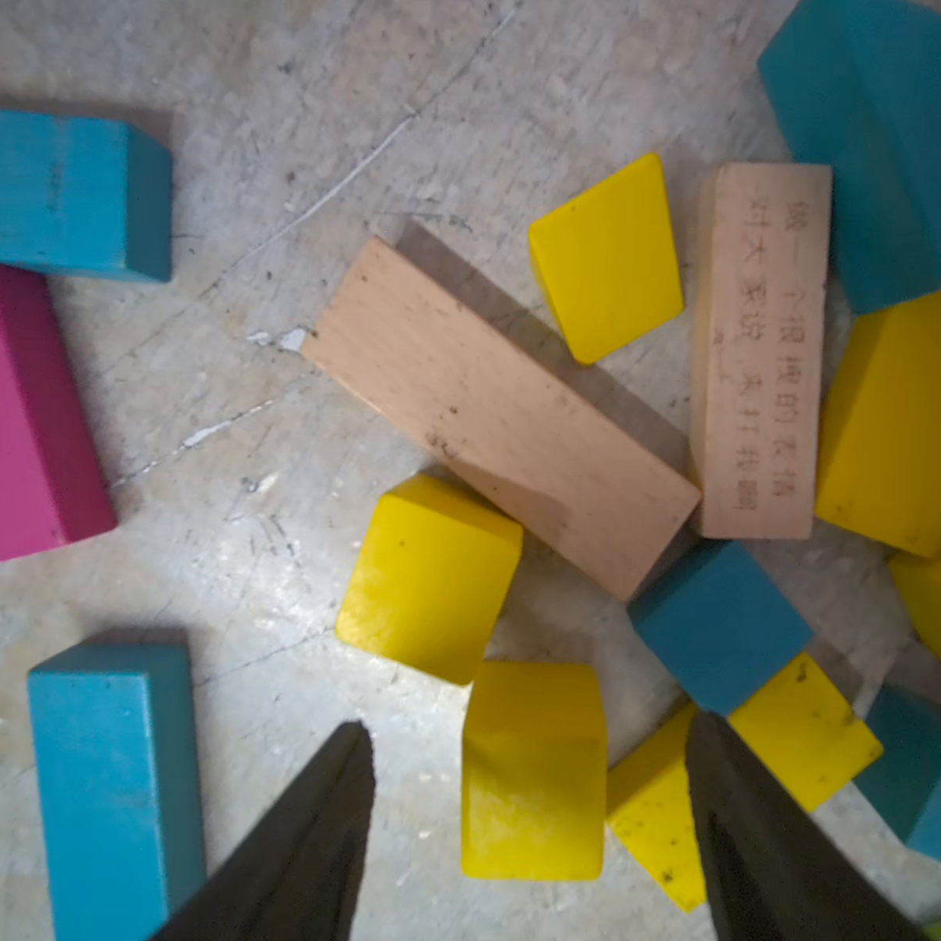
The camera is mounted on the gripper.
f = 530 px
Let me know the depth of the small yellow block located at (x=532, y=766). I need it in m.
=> 0.108 metres
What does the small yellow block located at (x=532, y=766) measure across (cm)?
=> 3.0 centimetres
